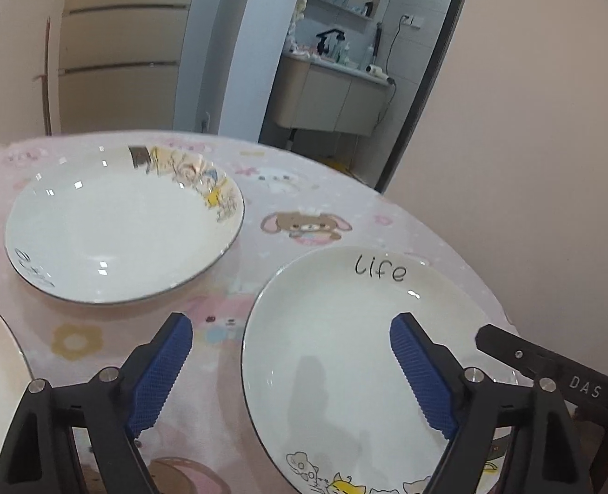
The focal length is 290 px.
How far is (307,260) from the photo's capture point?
0.612 feet

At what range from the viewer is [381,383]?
17.0 cm

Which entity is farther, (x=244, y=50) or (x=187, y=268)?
(x=244, y=50)

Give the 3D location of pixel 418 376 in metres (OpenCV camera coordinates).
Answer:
(0.039, 0.044, 0.084)

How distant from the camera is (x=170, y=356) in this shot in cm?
8.6

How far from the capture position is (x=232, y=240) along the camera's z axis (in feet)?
0.62

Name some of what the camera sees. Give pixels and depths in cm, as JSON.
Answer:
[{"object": "matching deep plate", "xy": [120, 226], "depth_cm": 20.3}]

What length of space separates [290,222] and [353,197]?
0.12 meters

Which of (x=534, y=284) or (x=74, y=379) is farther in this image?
(x=534, y=284)

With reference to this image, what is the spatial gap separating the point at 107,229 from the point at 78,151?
174 millimetres

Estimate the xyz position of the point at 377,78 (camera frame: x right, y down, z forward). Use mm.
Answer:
(470, -1033, 1508)

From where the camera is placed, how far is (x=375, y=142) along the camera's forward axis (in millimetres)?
1943

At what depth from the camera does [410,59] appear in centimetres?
152.2

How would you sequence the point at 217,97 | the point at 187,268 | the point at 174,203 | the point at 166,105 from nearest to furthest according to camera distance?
the point at 187,268, the point at 174,203, the point at 166,105, the point at 217,97

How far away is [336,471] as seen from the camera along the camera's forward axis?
4.68 inches

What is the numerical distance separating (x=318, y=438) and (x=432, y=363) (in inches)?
3.72

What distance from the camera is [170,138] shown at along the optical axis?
345 millimetres
